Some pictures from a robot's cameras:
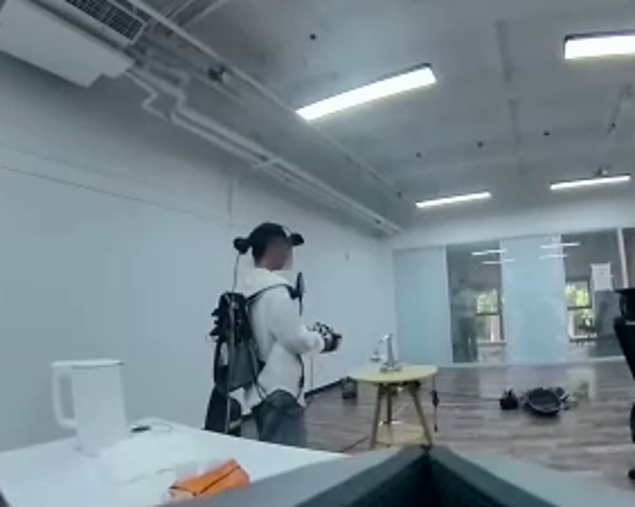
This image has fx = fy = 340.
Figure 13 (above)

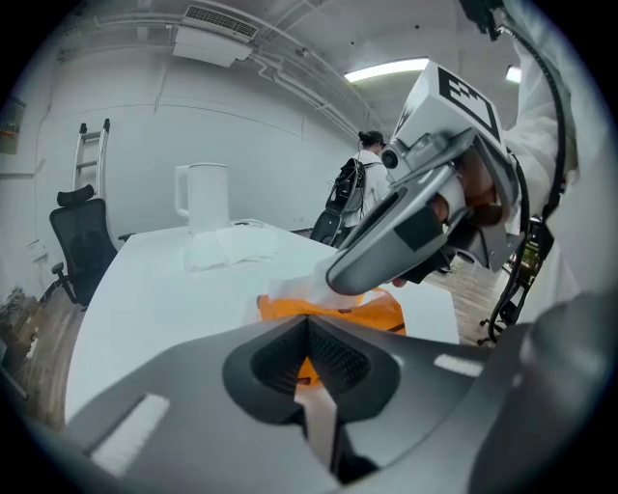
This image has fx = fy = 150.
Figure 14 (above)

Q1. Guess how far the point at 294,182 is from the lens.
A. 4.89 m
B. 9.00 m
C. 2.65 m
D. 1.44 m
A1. C

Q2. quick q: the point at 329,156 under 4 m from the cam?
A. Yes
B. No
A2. A

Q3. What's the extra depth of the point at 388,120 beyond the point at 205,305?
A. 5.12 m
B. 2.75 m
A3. B

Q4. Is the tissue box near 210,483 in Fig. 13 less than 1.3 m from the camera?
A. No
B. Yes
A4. B

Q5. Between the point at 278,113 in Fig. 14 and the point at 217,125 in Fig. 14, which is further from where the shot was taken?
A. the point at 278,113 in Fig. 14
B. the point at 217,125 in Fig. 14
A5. A

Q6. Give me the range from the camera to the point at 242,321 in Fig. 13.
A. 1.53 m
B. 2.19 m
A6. A

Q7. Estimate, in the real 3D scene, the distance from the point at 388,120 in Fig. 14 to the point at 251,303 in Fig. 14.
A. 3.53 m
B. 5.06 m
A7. B

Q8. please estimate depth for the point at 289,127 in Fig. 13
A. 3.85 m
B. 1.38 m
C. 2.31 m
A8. A

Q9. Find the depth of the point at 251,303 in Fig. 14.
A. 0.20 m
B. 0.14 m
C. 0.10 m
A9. A

